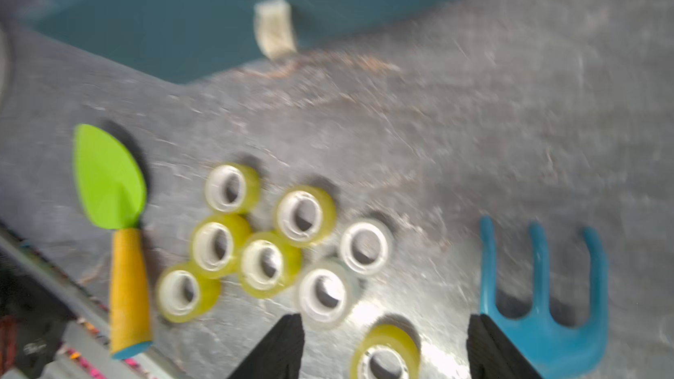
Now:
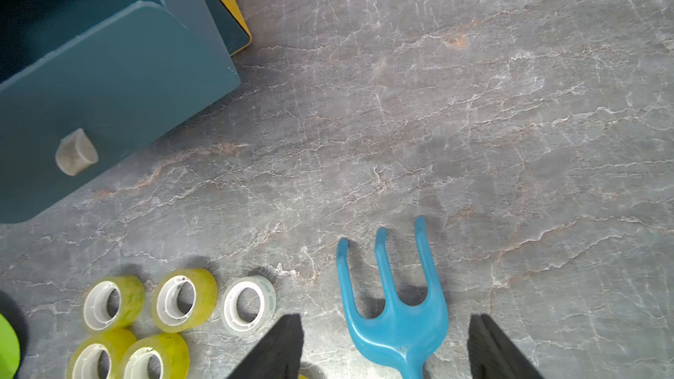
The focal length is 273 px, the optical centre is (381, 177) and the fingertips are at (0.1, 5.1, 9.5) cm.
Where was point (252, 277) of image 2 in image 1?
[377, 222]
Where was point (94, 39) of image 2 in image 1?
out of view
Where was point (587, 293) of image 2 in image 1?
out of view
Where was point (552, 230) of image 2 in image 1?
out of view
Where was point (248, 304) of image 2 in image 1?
[365, 244]
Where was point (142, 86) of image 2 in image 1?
out of view
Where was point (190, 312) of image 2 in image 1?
[310, 232]
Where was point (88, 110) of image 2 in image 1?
out of view
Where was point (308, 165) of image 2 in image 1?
[466, 117]
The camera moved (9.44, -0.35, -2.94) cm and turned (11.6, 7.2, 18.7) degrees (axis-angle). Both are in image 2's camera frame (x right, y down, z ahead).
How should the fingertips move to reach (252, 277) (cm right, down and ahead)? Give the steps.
In image 1: (377, 222)
Lens distortion: small
Without the rotation = (377, 222) rotated by (-11.6, -7.2, -18.7) degrees = (367, 286)
Disparity in x = 367 - 252 = 115 px
Pixels from centre = 367 - 381 = -14 px
Depth = (focal length × move right - pixels from centre × move ahead) / disparity = (273 × 9.44 - (-14) × (-2.94)) / 115 = (2577.12 - 41.16) / 115 = 2535.96 / 115 = 22.1 cm
Right of the camera ≈ -10.5 cm
Down from the camera ≈ 7.6 cm
From the fingertips = (right, down, depth) - fingertips = (-10.5, 7.6, 22.1) - (0.1, 5.1, 9.5) = (-10.6, 2.5, 12.6) cm
Between the fingers? no
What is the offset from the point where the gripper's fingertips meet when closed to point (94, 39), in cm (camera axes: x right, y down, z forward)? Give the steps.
In image 1: out of view, so can't triangulate
Estimated depth ≈ 12.3 cm
Right of the camera ≈ -13.0 cm
Down from the camera ≈ -5.8 cm
From the fingertips = (right, down, depth) - fingertips = (-13.0, -5.8, 12.3) - (0.1, 5.1, 9.5) = (-13.1, -10.9, 2.8) cm
Between the fingers? no
